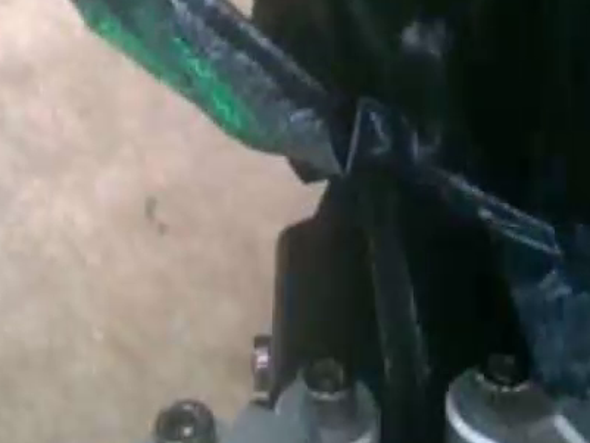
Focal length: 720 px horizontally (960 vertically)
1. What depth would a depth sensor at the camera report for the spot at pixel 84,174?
Depth: 51.8 centimeters.
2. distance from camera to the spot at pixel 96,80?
56.7 centimeters or so.
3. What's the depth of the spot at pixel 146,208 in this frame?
The camera is 50.8 centimeters from the spot at pixel 146,208.
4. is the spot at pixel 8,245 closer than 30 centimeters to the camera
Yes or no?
No.
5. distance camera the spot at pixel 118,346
Around 44.9 centimeters.
